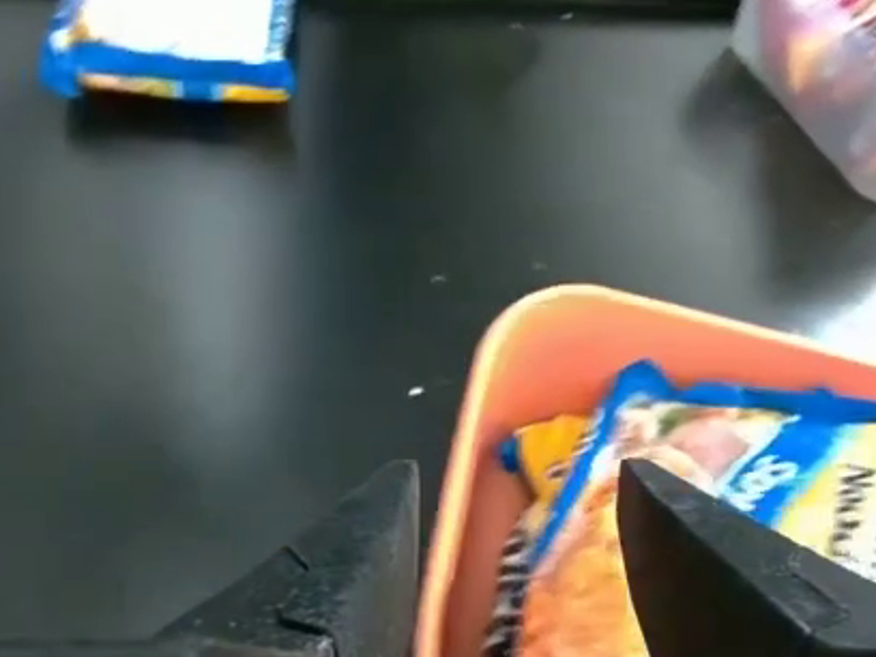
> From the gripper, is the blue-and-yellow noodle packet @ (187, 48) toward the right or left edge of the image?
Left
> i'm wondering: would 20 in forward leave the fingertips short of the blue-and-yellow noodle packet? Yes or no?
No
